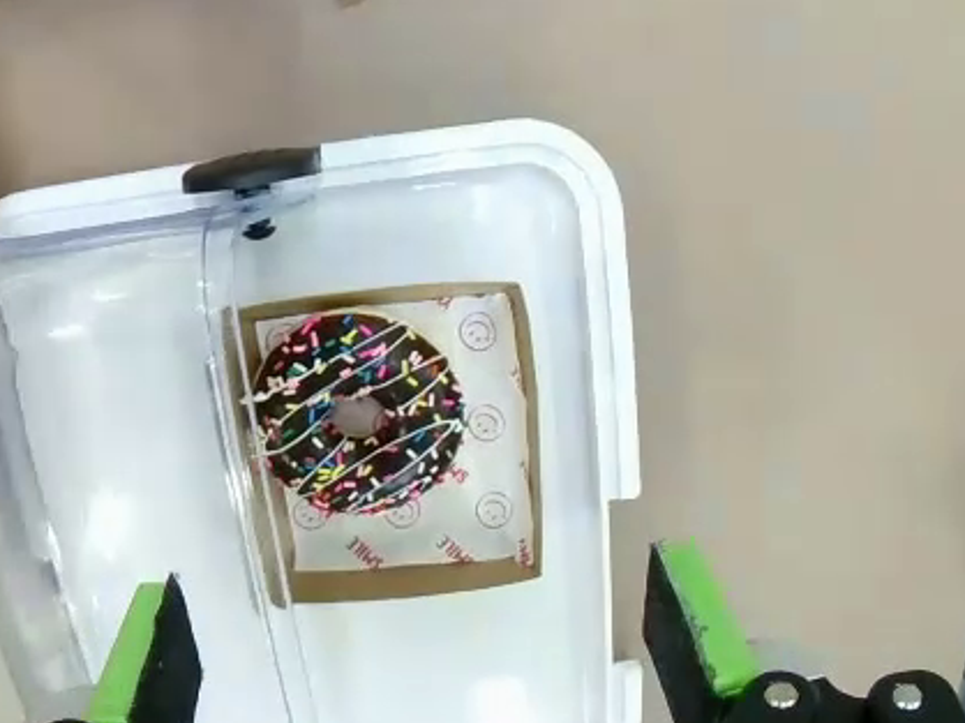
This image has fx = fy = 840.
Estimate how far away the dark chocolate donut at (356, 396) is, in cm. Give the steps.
True span ~ 9.0 cm
Edges: (255, 412), (462, 412)
Apparent span = 462 - 255 = 207 px
Depth = focal length * true span / apparent span = 840 * 9.0 / 207 = 36.5 cm
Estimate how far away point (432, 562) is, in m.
0.391
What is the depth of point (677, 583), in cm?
12.0
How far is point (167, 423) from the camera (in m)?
0.391
